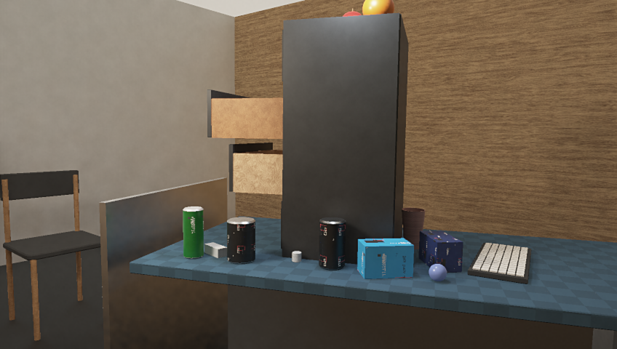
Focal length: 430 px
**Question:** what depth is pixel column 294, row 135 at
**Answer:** Somewhere near 112 cm.

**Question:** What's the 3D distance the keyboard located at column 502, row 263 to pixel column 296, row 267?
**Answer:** Looks like 52 cm.

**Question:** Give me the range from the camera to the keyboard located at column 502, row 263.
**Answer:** It's 107 cm away.

